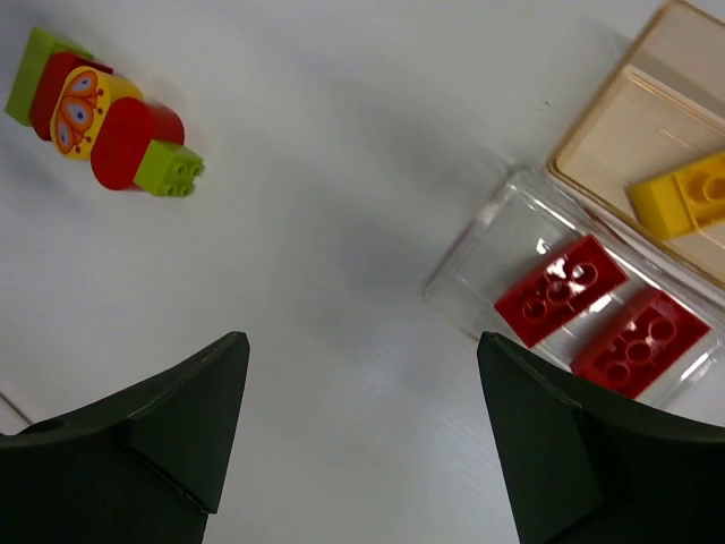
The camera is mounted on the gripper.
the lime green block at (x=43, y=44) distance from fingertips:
0.313 meters
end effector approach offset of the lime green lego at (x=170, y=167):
0.160 meters
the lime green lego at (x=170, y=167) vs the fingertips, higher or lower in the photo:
Higher
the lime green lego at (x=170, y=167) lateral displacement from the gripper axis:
Left: 0.124 meters
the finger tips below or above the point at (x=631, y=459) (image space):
Above
